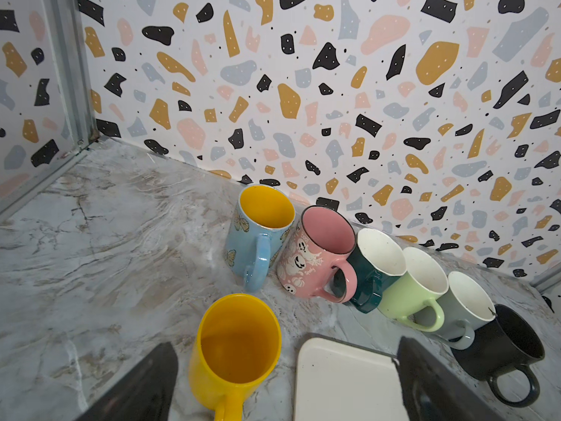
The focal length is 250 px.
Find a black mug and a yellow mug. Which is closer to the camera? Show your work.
Black mug: pixel (507, 347), depth ≈ 37.6 cm
Yellow mug: pixel (238, 342), depth ≈ 30.6 cm
Depths: 30.6 < 37.6
Closer: yellow mug
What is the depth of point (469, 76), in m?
0.436
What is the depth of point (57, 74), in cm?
42.6
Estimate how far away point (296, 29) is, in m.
0.405
